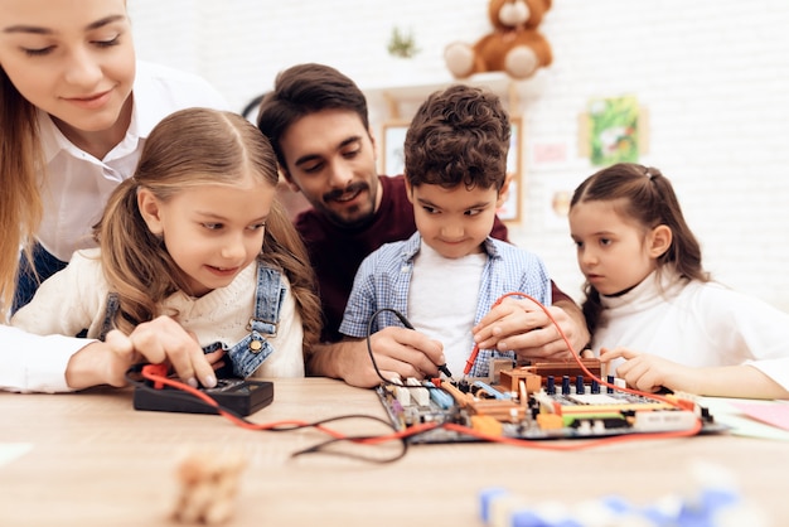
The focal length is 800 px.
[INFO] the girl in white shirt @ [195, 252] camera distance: 886 mm.
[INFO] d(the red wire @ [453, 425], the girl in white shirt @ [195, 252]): 384 mm.
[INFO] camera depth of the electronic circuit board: 701 mm.
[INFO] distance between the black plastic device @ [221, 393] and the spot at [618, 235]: 693 mm.
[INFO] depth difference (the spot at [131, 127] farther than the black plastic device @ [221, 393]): 339 mm.
